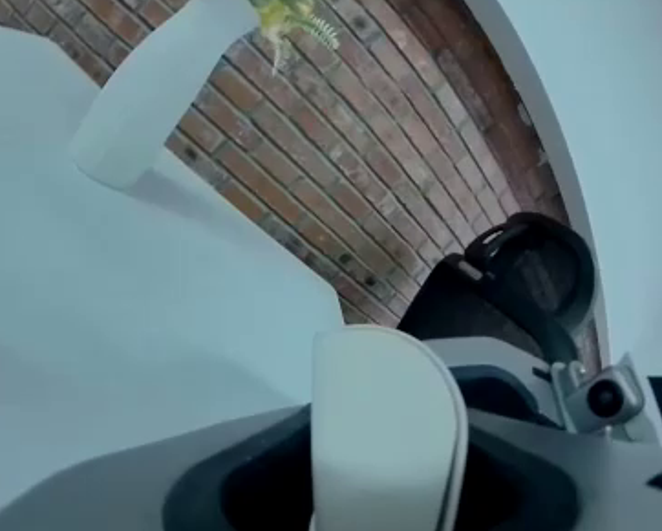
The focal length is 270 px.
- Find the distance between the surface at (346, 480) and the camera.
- 2.5 in.
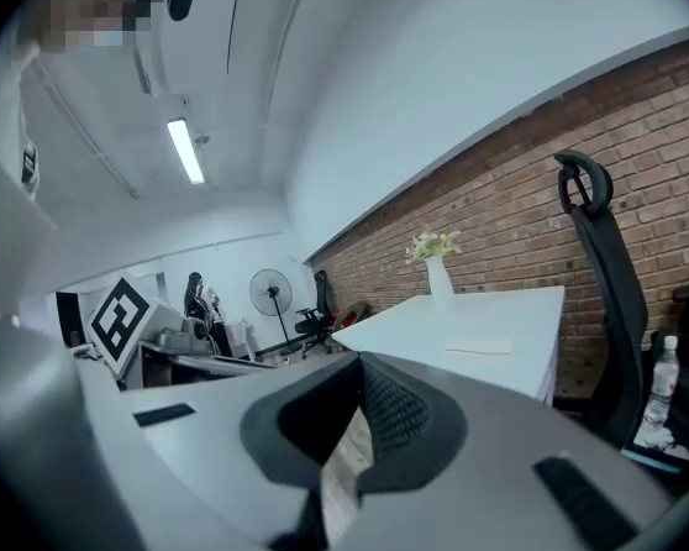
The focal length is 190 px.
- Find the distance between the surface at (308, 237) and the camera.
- 110.1 in.
